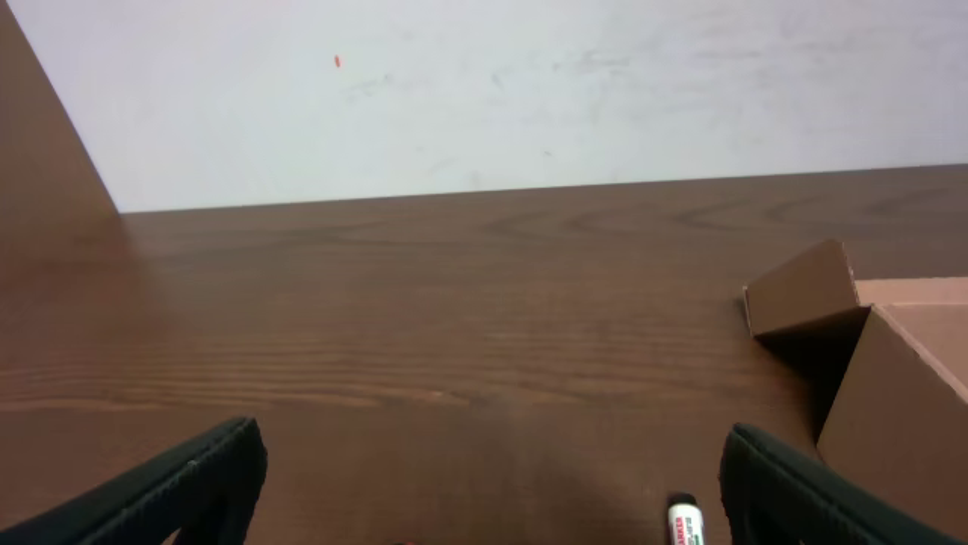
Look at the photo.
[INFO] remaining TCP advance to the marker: 93 mm
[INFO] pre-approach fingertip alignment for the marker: right by 97 mm / down by 136 mm
